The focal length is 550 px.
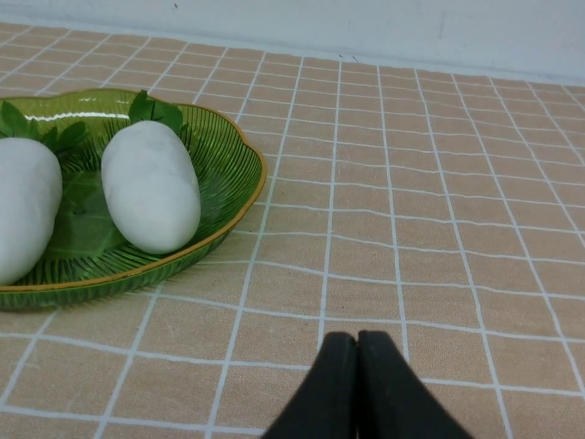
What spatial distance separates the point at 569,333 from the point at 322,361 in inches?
11.32

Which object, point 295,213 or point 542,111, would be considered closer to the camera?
point 295,213

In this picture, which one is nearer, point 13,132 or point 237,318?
point 237,318

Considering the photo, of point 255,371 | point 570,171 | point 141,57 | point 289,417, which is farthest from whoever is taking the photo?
point 141,57

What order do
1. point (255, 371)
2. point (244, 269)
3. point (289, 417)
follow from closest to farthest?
point (289, 417) → point (255, 371) → point (244, 269)

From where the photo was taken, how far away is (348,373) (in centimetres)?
9.5

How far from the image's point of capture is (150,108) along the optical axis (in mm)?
441

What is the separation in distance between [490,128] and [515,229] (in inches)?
7.26

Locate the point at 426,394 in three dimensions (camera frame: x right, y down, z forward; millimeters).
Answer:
(21, 28, 87)

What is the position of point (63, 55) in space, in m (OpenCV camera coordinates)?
(-0.262, -0.188, 0.668)

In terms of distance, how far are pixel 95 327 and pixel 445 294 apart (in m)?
0.21

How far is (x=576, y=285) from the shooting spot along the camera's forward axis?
0.37 metres

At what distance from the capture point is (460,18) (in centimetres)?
68.5

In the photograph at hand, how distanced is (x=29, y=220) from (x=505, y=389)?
0.28 m

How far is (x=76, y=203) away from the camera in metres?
0.41

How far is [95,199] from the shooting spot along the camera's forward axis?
16.48 inches

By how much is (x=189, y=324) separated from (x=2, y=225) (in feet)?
0.37

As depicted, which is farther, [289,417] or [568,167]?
[568,167]

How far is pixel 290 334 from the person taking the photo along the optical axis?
31.9 centimetres

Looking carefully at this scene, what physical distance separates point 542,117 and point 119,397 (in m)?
0.52

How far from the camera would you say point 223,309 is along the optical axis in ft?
1.09

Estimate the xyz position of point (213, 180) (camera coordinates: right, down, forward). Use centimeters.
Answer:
(-6.0, -3.0, 43.1)

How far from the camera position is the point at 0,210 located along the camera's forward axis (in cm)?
31.6
